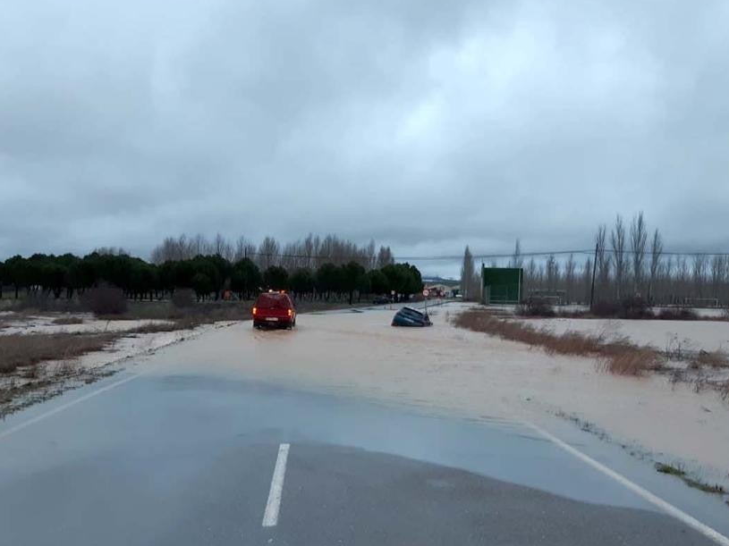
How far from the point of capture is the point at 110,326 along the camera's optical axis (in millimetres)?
48016

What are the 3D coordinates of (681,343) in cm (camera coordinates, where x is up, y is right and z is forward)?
(-363, 1627, 4205)

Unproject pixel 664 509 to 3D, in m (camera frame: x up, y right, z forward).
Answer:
(-2.21, 2.79, 7.64)

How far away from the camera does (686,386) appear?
2116 cm

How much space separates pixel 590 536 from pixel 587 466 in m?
3.30

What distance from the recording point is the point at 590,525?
692 centimetres

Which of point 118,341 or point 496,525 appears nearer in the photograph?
point 496,525

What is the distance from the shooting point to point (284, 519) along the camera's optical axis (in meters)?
6.86

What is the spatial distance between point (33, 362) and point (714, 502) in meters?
19.9

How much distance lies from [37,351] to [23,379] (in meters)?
6.60

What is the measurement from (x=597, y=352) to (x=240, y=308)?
45978 millimetres

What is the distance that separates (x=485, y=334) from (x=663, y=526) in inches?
1522

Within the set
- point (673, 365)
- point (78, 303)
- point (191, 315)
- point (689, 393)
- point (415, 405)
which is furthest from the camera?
point (78, 303)

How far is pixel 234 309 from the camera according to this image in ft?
231

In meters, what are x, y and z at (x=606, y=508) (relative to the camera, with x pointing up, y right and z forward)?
(-2.19, 2.25, 7.62)

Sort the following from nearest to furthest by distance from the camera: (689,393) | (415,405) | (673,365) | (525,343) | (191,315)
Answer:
(415,405) → (689,393) → (673,365) → (525,343) → (191,315)

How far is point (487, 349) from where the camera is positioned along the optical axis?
32810 mm

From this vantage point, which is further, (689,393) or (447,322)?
(447,322)

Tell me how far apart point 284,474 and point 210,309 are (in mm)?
59553

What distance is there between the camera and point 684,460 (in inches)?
426

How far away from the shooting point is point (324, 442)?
10857 mm

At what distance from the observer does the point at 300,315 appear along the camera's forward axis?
69831 mm

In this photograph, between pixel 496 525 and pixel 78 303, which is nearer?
pixel 496 525
